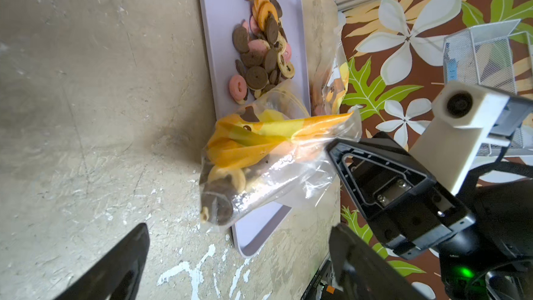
Q1. Does the direction the gripper faces take it within 5.1cm of the ziploc bag at (267, 171)? Answer yes or no.
A1. Yes.

Q2. How much should the hand move up or down, in its own frame, to line up with the lilac tray at (219, 4)?
A2. The TCP, moving up or down in the tool frame to center on the lilac tray at (219, 4), needs to go 9.4cm up.

Q3. From the fingertips, how far forward (along the gripper axis) is the ziploc bag at (267, 171)?
A3. Looking down the gripper's axis, the fingertips are behind the ziploc bag at (267, 171) by 6.9cm.

Q4. Tell me whether the jaws would still fall short of the lilac tray at (219, 4) once pushed 10cm along their axis. Answer yes or no.
A4. Yes.

